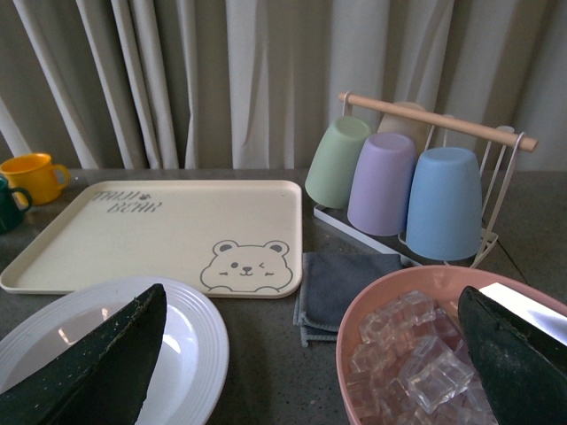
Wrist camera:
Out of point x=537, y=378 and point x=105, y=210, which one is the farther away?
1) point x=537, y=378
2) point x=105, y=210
2) point x=105, y=210
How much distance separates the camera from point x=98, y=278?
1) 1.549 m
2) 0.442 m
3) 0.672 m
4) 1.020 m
2) 0.442 m
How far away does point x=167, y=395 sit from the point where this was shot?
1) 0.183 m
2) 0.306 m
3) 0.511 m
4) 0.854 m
2) 0.306 m
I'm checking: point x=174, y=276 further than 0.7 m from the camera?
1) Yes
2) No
2) No
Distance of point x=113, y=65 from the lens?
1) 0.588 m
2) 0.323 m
1) 0.588 m
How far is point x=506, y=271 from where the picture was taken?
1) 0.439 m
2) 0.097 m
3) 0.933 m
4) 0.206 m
1) 0.439 m
